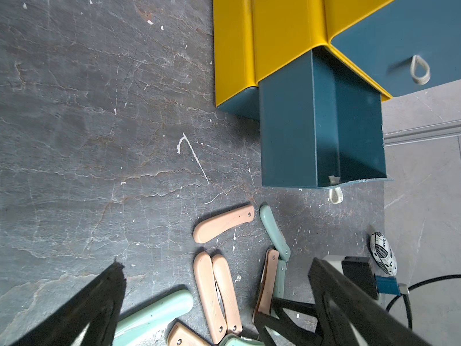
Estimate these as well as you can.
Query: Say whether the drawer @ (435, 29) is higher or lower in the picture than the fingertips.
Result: In the picture, the drawer @ (435, 29) appears higher than the fingertips.
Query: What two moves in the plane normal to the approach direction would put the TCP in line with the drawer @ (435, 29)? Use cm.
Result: Move 15.6 cm to the right and 10.7 cm up to align with the drawer @ (435, 29).
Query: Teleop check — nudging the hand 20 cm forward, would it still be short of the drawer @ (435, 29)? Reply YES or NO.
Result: NO
